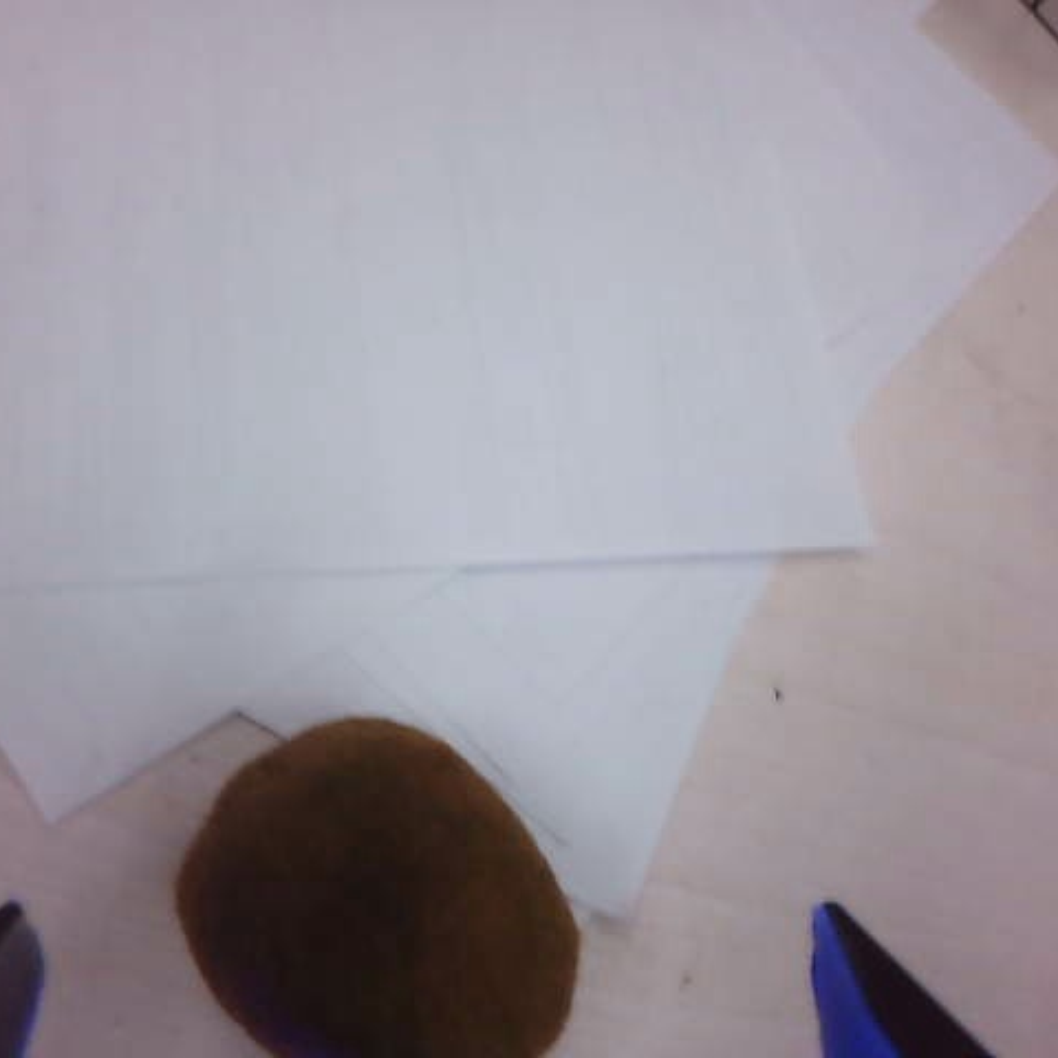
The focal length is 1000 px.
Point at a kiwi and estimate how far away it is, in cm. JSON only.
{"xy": [375, 891], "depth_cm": 15.4}
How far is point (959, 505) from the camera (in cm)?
28.6
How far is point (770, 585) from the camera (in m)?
0.256
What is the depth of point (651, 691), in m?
0.235
